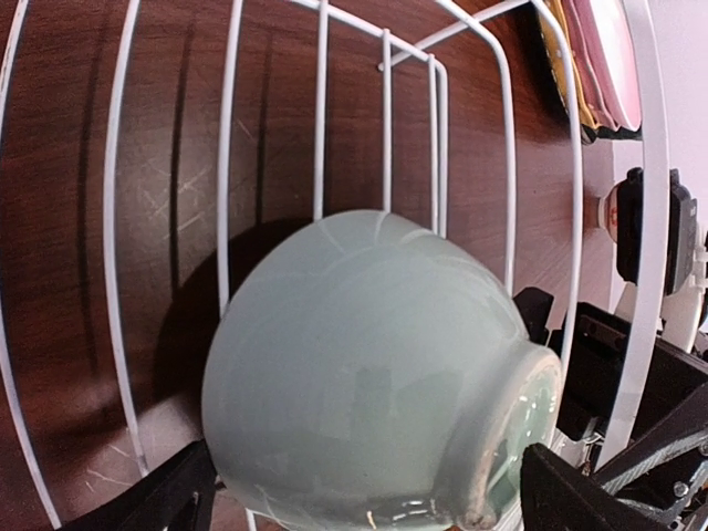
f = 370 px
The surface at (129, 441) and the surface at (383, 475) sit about 8.8 cm from each other.
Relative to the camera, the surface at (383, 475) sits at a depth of 6.8 cm.
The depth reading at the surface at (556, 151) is 32.7 cm.
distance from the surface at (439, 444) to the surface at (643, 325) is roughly 10.4 cm
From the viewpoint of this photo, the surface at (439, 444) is 6.8 cm away.
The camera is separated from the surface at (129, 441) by 9.9 cm.
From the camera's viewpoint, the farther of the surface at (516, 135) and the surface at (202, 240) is the surface at (516, 135).
